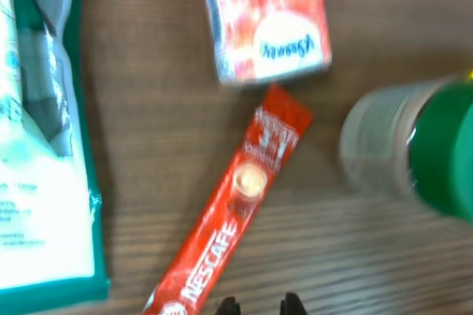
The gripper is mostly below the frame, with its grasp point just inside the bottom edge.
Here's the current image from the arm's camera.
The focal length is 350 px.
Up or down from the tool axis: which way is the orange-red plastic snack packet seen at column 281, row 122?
up
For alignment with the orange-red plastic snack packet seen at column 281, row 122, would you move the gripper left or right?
right
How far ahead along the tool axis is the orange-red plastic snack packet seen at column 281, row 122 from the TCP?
5 in
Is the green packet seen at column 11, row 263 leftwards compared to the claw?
yes
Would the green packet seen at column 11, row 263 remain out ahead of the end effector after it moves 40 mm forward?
yes
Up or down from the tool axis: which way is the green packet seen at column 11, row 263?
down
